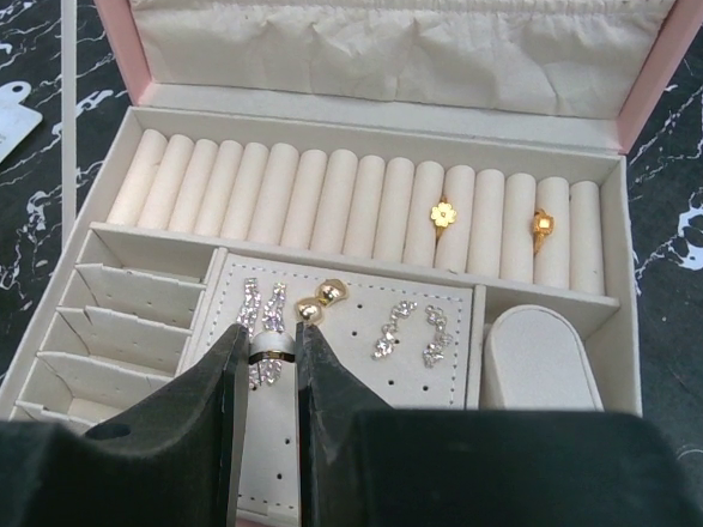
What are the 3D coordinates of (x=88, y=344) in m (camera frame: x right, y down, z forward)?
(-0.118, 0.036, 0.220)

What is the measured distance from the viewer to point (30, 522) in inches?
1.26

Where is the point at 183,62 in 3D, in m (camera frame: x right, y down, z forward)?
(-0.081, -0.097, 0.244)

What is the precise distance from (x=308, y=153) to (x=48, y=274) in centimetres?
18.0

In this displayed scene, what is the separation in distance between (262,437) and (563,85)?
0.188m

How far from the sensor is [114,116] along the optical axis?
1.159ft

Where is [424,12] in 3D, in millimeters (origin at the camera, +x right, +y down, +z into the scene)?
(28, -99, 210)

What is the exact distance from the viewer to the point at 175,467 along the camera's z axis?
5.8cm

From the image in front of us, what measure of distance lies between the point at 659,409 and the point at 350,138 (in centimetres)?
19.6

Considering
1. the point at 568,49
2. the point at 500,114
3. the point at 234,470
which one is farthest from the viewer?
the point at 500,114

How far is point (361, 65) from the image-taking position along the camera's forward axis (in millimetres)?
227

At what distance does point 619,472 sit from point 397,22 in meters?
0.210

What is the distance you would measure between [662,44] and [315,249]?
0.153 metres

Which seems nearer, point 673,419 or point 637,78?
point 637,78

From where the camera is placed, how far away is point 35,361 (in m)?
0.192

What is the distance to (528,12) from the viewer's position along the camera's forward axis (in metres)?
0.208

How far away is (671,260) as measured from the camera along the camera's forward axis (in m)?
0.298

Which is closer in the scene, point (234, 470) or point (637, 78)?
point (234, 470)

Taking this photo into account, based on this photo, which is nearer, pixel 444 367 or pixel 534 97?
pixel 444 367

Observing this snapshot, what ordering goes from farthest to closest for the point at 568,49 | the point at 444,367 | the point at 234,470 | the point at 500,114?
1. the point at 500,114
2. the point at 568,49
3. the point at 444,367
4. the point at 234,470

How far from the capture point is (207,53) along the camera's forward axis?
0.235 m

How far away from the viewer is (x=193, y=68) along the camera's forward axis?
246 mm
